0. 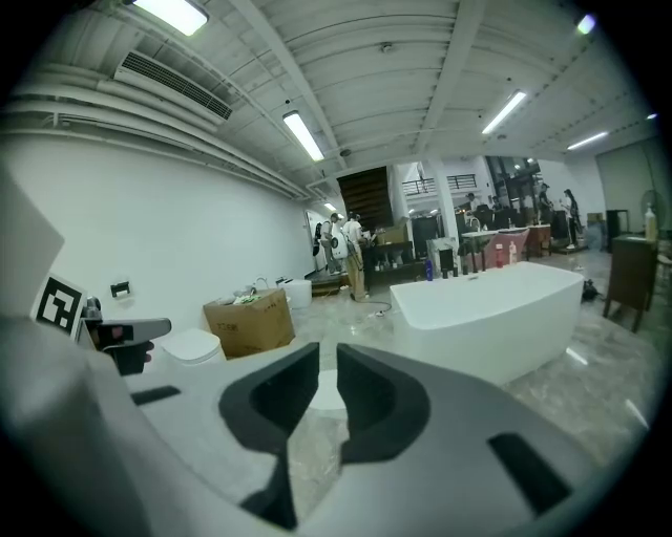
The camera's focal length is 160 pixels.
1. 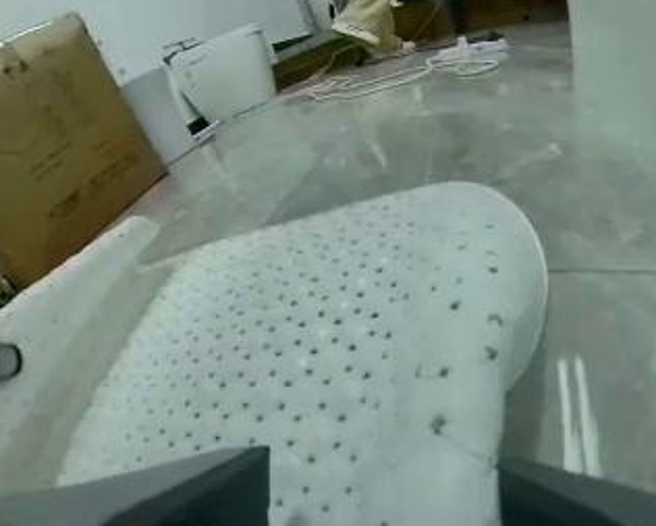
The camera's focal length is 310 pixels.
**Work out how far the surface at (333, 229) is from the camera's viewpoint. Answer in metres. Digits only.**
0.27

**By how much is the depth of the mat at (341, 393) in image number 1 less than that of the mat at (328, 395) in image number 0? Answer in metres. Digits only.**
0.80

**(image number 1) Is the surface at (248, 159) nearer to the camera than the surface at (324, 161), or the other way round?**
surface at (324, 161)

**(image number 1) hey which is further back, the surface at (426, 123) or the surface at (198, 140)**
surface at (198, 140)

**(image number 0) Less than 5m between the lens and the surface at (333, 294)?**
Yes.

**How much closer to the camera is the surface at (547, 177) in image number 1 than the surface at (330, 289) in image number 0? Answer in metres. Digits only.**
3.17

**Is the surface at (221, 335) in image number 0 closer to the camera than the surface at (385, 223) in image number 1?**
No.

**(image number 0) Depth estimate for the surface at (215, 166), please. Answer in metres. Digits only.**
1.68

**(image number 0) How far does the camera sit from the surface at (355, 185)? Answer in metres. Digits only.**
4.00

